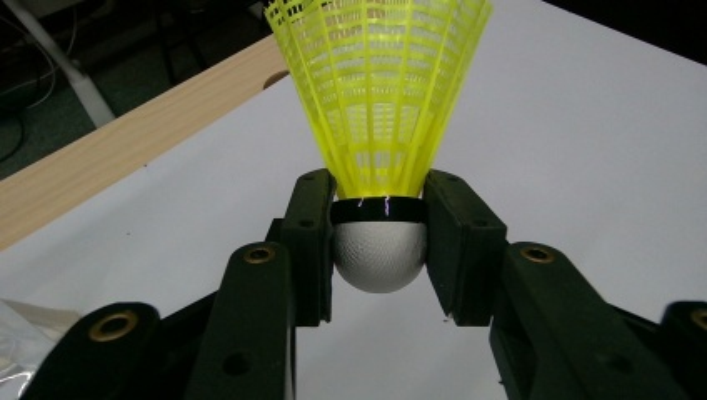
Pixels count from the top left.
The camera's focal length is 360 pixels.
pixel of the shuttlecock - <379, 125>
